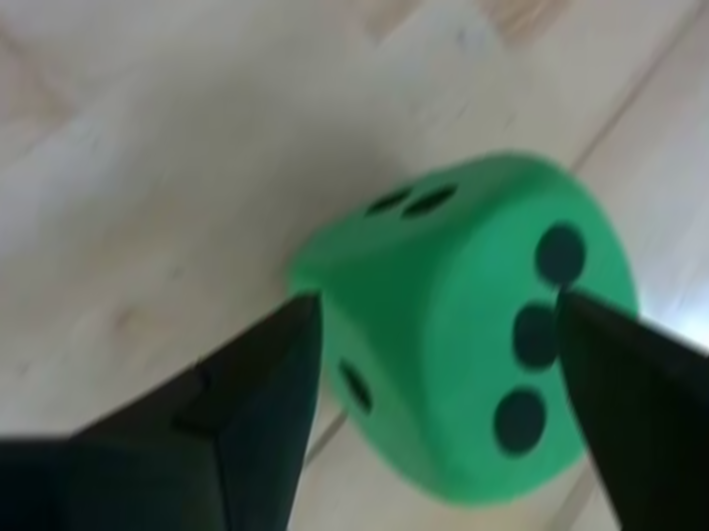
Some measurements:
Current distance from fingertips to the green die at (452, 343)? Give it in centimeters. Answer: 2.2
